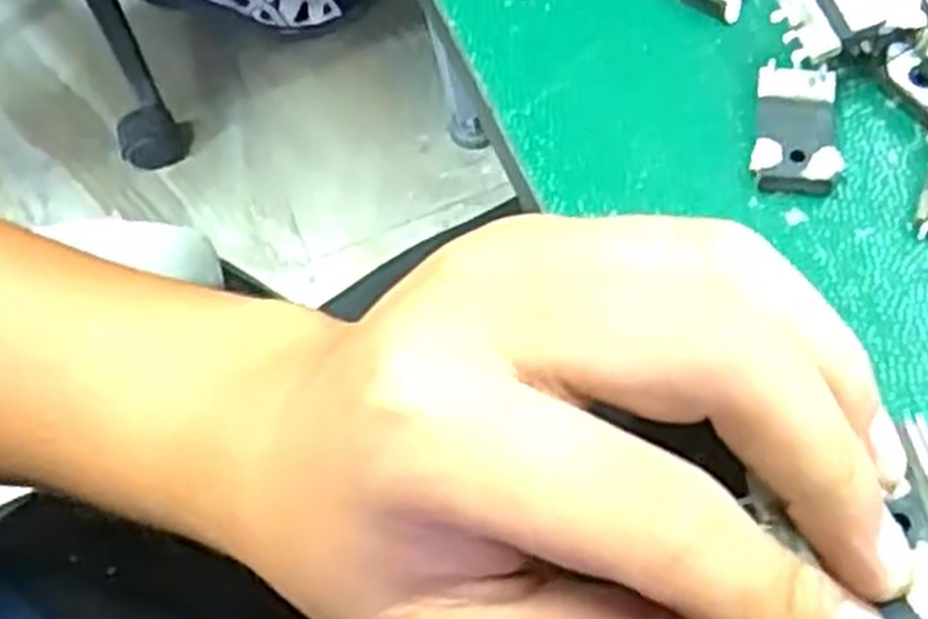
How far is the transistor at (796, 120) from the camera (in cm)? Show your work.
Edge pixels: (796, 67), (796, 194)
True size ≈ 2.7 cm
Apparent size = 194 − 67 = 127 px
Focal length ≈ 1030 px
Depth = focal length × true size / apparent size = 1030 × 2.7 / 127 = 21.9 cm
